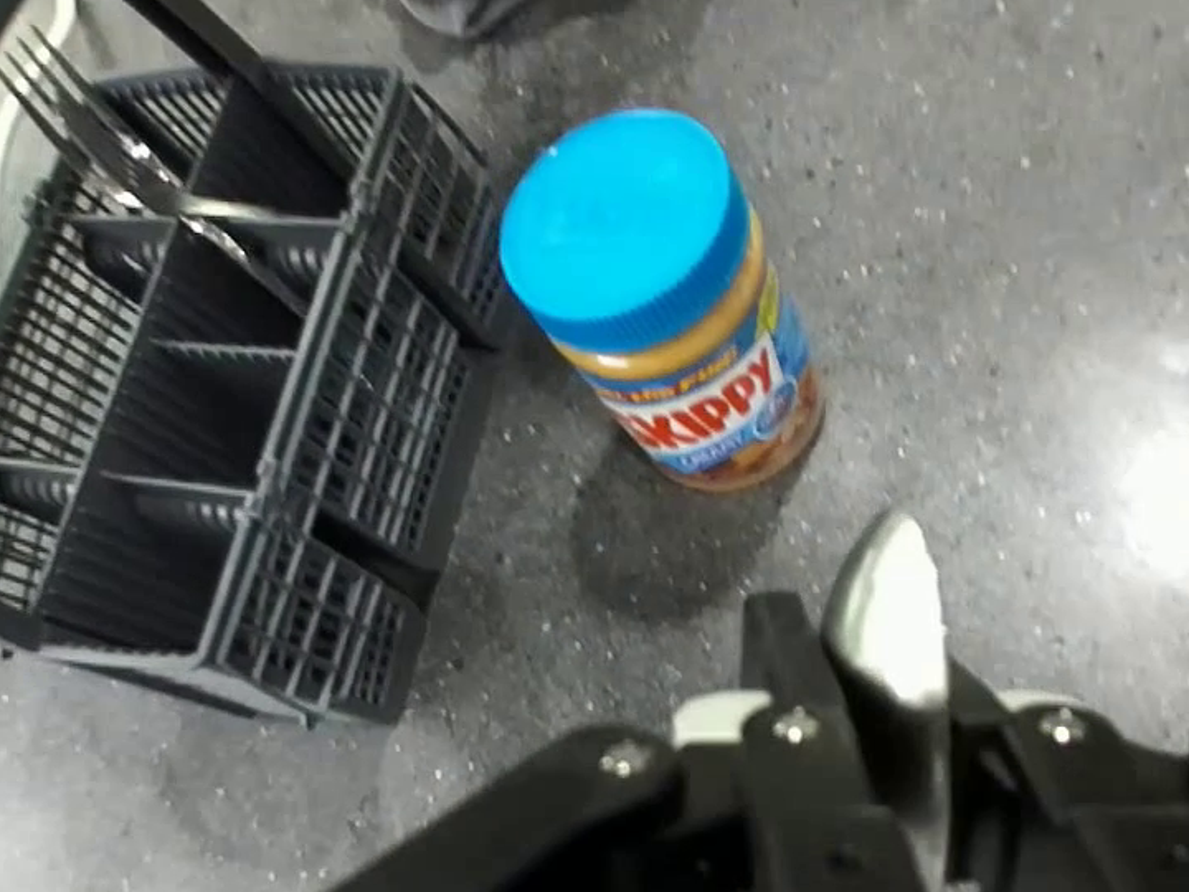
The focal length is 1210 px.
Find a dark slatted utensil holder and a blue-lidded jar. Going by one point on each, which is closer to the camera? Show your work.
Dark slatted utensil holder: at (375, 410), depth ≈ 42.0 cm
Blue-lidded jar: at (623, 227), depth ≈ 33.3 cm
Depths: 33.3 < 42.0
Closer to the camera: blue-lidded jar
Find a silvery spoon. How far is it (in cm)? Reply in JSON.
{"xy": [892, 608], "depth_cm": 15.5}
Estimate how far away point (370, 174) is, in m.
0.402
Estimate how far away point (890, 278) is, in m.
0.449
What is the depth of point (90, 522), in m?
0.407
